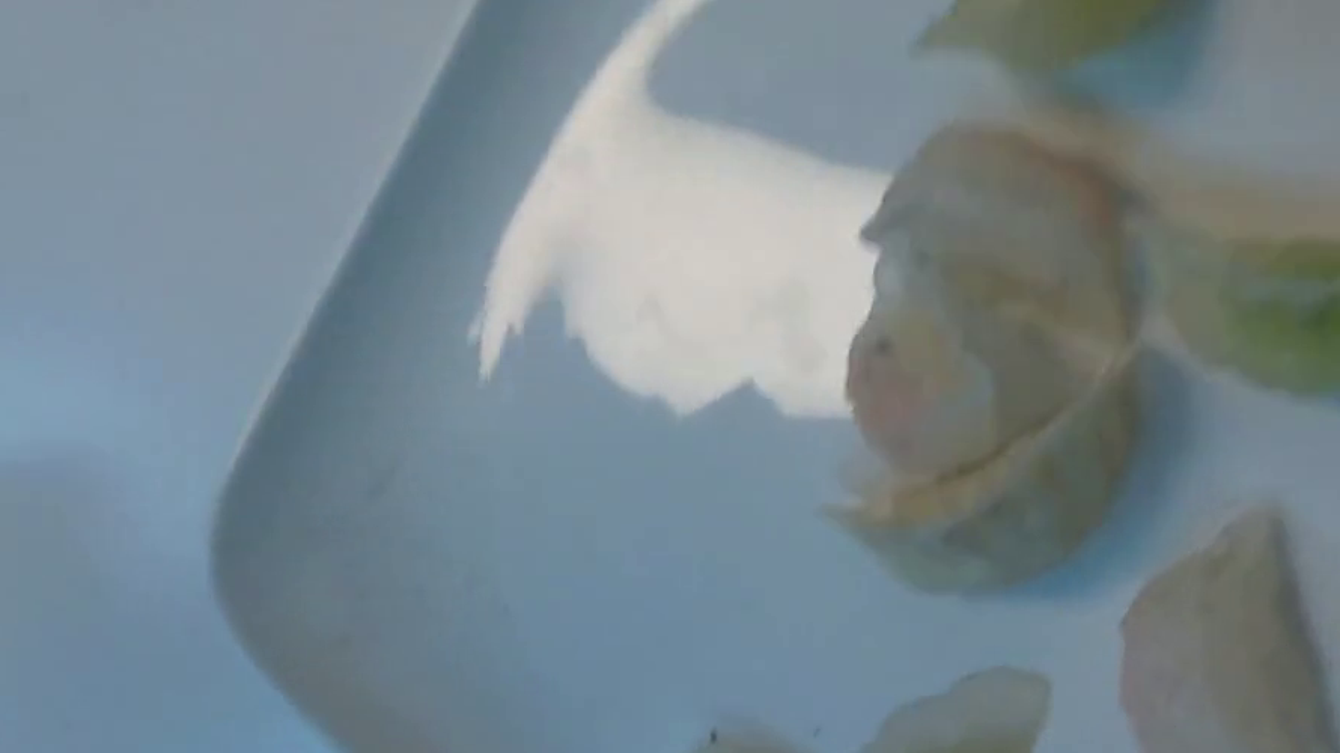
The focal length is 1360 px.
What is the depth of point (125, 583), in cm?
31.2
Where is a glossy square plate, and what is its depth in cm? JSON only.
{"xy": [539, 579], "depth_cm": 26.6}
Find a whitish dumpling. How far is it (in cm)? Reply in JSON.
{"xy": [1221, 684], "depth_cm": 20.9}
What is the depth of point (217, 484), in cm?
30.1
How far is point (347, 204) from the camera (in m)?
0.287
